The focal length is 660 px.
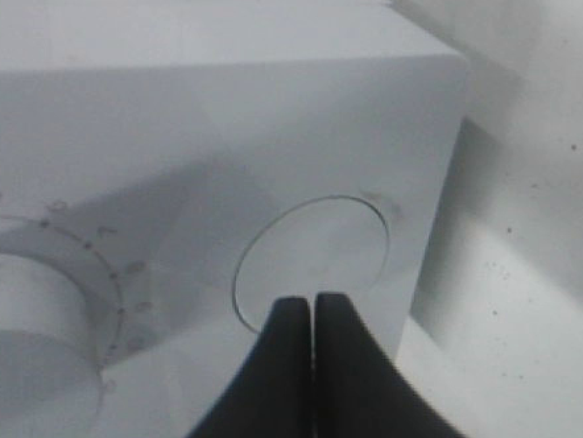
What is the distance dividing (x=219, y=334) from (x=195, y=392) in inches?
0.61

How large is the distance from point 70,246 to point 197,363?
1.62 inches

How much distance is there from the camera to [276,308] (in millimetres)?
114

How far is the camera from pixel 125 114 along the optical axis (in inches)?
3.95

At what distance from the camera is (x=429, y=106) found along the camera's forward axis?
0.126 meters

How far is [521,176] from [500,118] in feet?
0.046

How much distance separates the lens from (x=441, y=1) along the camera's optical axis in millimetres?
160

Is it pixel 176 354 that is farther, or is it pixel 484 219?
pixel 484 219

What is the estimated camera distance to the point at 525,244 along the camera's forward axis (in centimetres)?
14.6

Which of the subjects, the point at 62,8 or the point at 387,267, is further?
the point at 387,267

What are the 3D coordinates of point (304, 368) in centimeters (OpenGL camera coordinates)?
(0.2, -2.2, -9.9)

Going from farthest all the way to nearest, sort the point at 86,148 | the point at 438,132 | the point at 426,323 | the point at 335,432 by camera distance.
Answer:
1. the point at 426,323
2. the point at 438,132
3. the point at 86,148
4. the point at 335,432

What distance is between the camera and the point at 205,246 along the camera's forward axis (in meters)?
0.120

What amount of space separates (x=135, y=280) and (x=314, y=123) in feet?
0.138

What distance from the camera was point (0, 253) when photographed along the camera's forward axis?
0.102m

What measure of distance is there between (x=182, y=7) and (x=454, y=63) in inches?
2.08

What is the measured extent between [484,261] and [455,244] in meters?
0.011

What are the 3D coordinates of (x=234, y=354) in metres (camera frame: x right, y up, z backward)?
(-0.012, -0.028, -0.140)

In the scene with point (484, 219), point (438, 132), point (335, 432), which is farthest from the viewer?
point (484, 219)

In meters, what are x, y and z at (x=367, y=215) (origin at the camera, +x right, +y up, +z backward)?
(0.016, 0.001, -0.135)

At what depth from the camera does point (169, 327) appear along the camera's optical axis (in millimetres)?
127

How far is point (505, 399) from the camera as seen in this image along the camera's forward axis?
0.160 m

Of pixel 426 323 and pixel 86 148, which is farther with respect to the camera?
pixel 426 323
